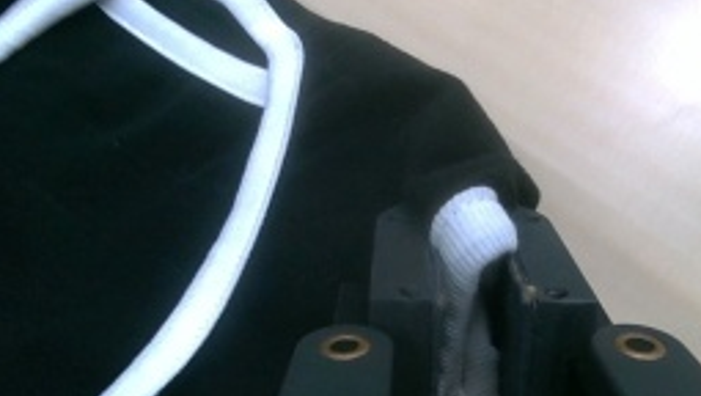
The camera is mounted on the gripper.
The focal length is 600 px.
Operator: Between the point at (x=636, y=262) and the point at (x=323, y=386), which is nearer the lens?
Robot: Should be the point at (x=323, y=386).
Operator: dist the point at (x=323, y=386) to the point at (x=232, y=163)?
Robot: It's about 124mm.
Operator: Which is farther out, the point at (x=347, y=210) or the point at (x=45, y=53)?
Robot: The point at (x=45, y=53), I'd say.
